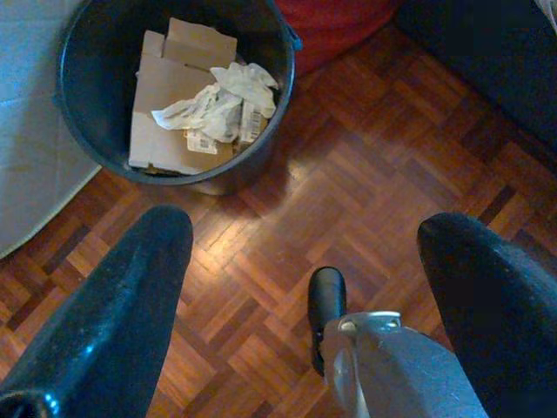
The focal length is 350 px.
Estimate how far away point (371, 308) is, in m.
0.644
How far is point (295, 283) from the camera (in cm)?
65.5
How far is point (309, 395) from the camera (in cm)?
62.5
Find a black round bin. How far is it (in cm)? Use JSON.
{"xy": [101, 48], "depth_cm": 46.9}
